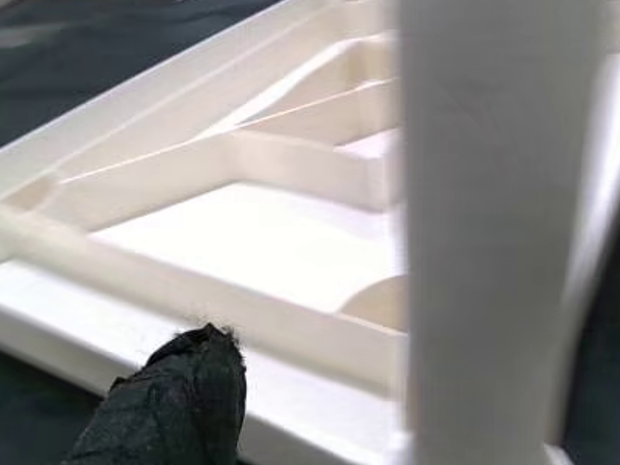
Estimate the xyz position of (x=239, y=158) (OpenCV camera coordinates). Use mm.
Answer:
(-34, -37, 321)

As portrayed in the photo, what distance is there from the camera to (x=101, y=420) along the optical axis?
0.249ft

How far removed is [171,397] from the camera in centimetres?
8.0

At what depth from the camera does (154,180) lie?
1.018 ft

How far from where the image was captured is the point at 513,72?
0.088 meters

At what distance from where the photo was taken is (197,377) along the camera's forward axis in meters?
0.086

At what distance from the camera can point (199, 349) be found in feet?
0.304

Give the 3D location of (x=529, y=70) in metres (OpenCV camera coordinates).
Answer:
(0.031, -0.023, 0.088)

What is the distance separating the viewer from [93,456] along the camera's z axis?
0.229 feet

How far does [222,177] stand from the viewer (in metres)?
0.322

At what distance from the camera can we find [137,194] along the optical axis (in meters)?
0.309
